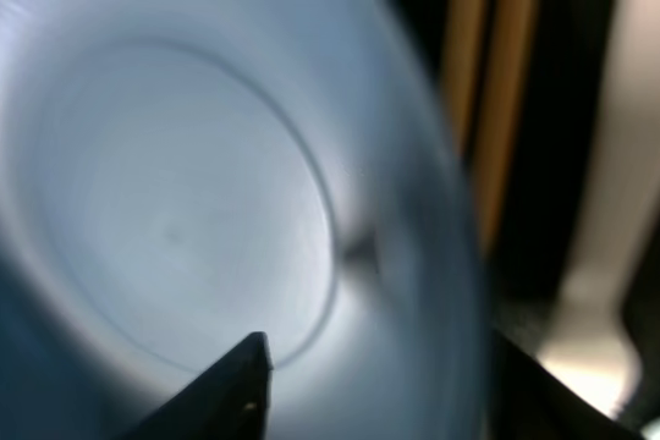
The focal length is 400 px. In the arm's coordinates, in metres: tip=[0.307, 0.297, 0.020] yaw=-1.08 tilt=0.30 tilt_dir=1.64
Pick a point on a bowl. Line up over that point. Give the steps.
Bowl: at (192, 209)
Where the gripper would land: (390, 316)
Gap right in the image ~ -0.066 m
Gap up in the image ~ 0.026 m
Image right, in the arm's axes = (cos(yaw), sin(yaw)) = (cos(-1.08), sin(-1.08)) = (0.471, -0.882)
Image up, in the arm's axes = (-sin(yaw), cos(yaw)) = (0.882, 0.471)
Move = gap right * image right + gap up * image up = -0.066 * (0.471, -0.882) + 0.026 * (0.882, 0.471) = (-0.008, 0.070) m
Goal = tip + move = (0.307, 0.297) + (-0.008, 0.070) = (0.299, 0.367) m
Distance to move = sqrt((-0.008)**2 + 0.070**2) = 0.070 m
Lined up to begin with (within 0.02 m)? 0.070 >= 0.02, so no
